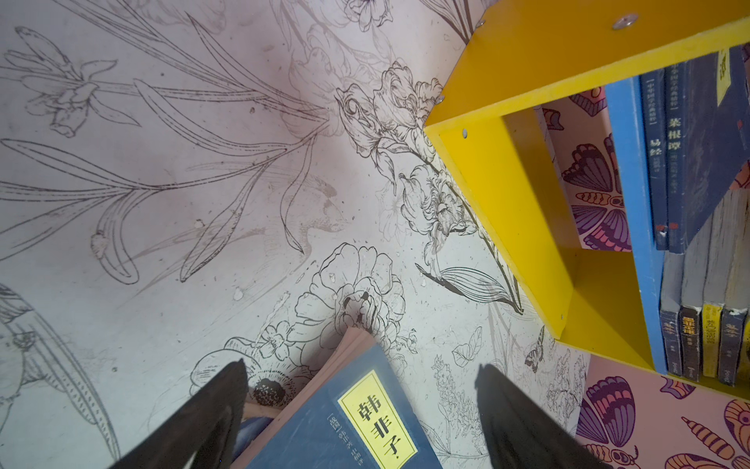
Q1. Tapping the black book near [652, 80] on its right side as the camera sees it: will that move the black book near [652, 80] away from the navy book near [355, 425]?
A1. No

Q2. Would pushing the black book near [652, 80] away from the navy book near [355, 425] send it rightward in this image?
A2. Yes

